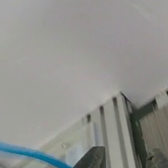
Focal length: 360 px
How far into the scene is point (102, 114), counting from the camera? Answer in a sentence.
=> It's 638mm away.
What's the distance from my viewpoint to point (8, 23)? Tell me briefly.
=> About 561mm from the camera.
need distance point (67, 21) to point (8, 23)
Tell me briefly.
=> 86mm or so.
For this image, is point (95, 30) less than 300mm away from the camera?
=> Nope
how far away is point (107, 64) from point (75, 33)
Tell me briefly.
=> Looks like 76mm.
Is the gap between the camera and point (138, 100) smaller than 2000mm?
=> Yep
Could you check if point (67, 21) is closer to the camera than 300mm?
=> Nope
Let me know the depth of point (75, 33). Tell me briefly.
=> About 571mm.
